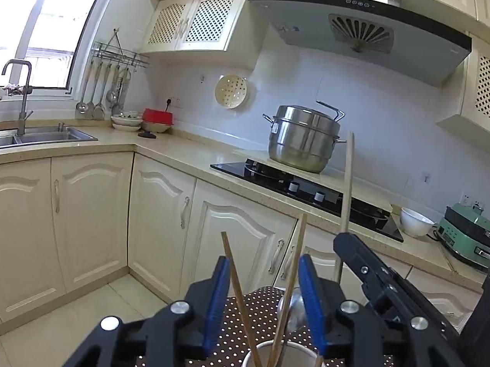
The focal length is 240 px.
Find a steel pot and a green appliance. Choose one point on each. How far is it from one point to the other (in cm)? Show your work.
Steel pot: pixel (304, 135), depth ≈ 85.5 cm
Green appliance: pixel (461, 224), depth ≈ 65.4 cm
Offset across the image ≈ 67.6 cm
Depth offset = 85.5 - 65.4 = 20.1 cm
Straight-line distance = √(offset across the image² + depth offset²) = √(67.6² + 20.1²) = 70.5 cm
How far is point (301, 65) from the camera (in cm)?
111.0
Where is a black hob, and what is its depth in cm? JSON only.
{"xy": [367, 215], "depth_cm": 82.2}
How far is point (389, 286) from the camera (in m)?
0.116
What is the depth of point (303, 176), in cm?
81.7
